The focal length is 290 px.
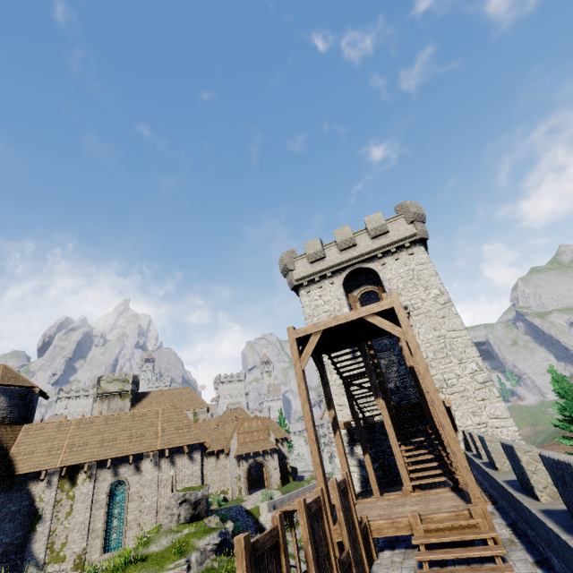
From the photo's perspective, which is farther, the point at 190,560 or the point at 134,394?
the point at 134,394

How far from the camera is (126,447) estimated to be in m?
20.7

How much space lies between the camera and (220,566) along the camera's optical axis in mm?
15406

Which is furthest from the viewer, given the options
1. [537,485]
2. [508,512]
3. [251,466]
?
[251,466]

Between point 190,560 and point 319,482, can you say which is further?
point 190,560

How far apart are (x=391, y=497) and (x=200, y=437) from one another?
55.3 feet

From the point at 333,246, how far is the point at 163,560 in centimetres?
2142

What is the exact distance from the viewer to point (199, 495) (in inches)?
717

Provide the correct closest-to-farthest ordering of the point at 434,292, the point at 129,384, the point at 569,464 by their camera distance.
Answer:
the point at 569,464, the point at 434,292, the point at 129,384

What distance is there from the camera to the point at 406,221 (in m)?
21.1

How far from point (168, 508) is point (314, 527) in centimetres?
1752

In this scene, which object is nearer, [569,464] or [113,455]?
[569,464]

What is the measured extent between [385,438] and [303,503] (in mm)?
14037

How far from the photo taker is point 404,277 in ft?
65.9

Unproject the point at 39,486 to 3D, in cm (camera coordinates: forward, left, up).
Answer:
(1819, 1566, -1270)

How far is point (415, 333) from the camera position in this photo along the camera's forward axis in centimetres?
1838

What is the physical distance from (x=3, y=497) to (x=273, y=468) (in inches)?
1155

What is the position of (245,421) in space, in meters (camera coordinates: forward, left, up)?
(41.19, 5.86, -19.37)

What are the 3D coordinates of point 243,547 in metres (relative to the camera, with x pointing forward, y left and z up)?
(3.25, 0.48, -2.96)

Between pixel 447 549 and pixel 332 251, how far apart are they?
18569 millimetres

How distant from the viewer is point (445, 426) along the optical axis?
7.74 meters

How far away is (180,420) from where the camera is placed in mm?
23516

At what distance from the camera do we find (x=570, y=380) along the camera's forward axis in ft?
216
